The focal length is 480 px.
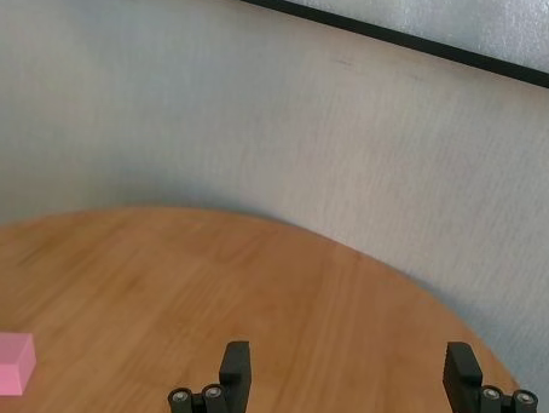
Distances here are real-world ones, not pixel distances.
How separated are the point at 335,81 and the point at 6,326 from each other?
14.83 inches

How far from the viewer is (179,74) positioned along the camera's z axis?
1.990 ft

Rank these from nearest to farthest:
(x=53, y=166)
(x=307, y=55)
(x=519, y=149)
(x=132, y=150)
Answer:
1. (x=519, y=149)
2. (x=307, y=55)
3. (x=132, y=150)
4. (x=53, y=166)

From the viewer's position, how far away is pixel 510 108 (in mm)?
425

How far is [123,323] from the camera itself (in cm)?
41.0

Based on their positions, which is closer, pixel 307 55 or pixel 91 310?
pixel 91 310

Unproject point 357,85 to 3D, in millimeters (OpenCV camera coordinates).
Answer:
(87, -125, 496)

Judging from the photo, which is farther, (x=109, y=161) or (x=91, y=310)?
(x=109, y=161)

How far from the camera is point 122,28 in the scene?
2.025 ft

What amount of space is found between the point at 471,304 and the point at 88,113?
563 millimetres

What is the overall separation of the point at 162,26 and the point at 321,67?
0.210m

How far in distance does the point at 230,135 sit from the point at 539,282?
1.283 ft

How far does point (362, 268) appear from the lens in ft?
1.754

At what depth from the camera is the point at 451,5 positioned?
0.404 m

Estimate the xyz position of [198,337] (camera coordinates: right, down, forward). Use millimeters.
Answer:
(-64, 111, 408)

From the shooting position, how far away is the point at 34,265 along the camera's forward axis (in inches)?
18.15

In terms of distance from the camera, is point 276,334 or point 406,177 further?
point 406,177

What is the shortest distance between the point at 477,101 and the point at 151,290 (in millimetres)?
353

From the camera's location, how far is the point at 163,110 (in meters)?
0.640

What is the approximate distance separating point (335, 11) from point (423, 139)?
0.152 metres

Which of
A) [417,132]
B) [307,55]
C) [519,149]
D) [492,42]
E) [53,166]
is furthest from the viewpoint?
[53,166]

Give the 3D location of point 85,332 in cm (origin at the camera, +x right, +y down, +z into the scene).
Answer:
(-15.3, 10.3, 39.7)

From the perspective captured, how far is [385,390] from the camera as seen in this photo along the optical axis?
38.1 centimetres
